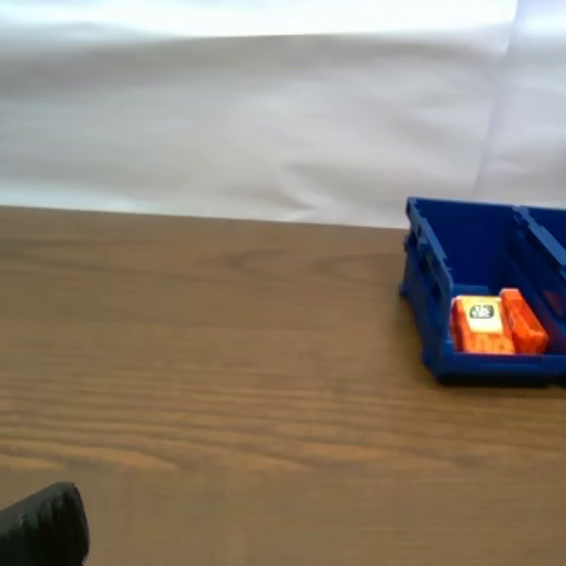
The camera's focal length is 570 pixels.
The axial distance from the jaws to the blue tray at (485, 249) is 413 mm.
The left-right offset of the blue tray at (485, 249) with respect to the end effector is 97 mm to the right.
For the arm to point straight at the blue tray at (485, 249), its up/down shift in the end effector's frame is 100 mm down.
